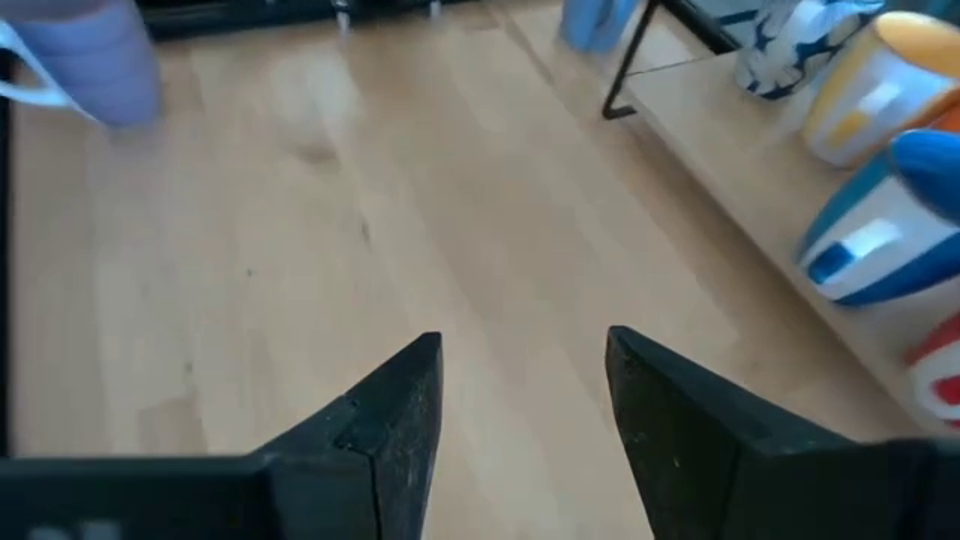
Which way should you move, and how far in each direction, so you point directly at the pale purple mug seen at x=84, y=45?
0.289 metres to the left; 0.084 metres up
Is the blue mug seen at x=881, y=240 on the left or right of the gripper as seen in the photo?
Right
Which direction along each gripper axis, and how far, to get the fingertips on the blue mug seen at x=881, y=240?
0.225 metres to the right; 0.028 metres down; 0.178 metres forward
